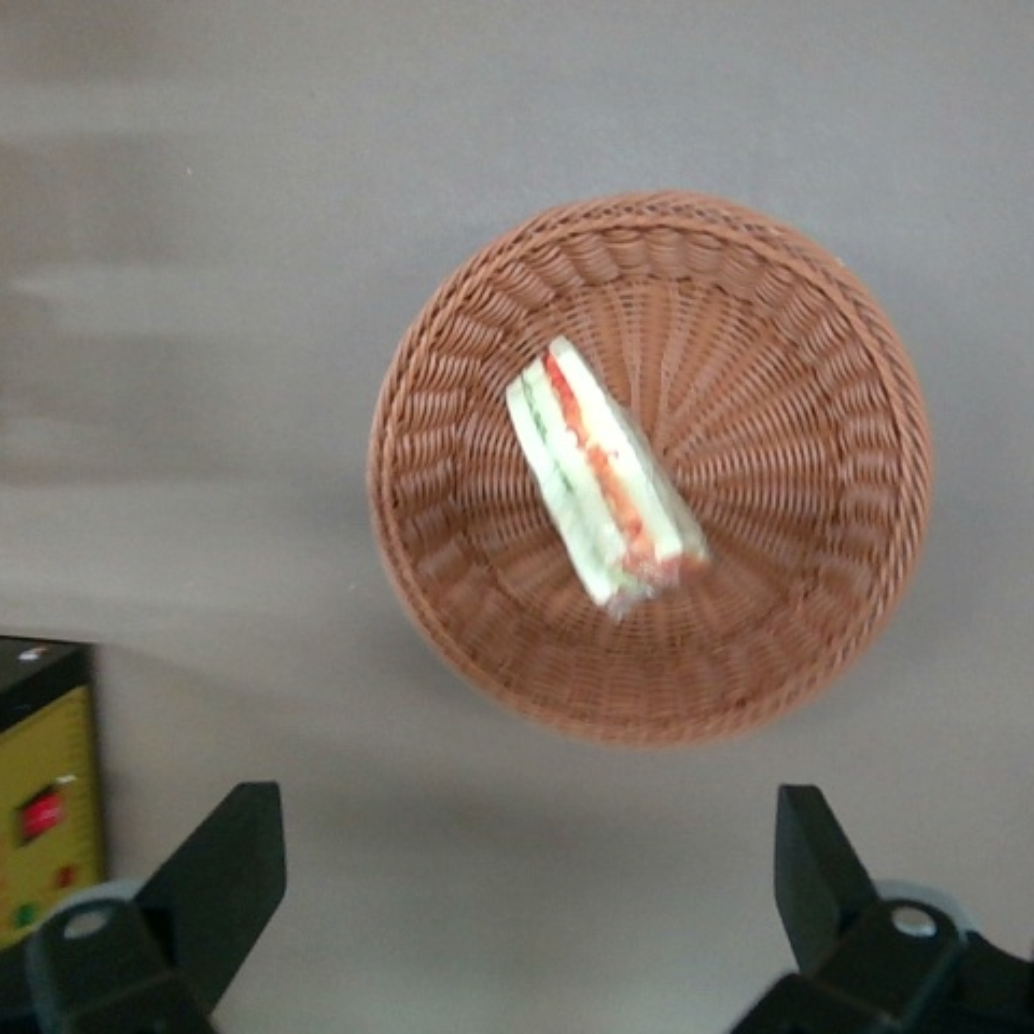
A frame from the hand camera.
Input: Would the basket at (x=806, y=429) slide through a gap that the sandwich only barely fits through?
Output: no
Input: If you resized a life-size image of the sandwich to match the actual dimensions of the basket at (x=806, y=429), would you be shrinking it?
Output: no
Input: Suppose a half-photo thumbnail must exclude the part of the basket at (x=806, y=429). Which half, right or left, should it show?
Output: left
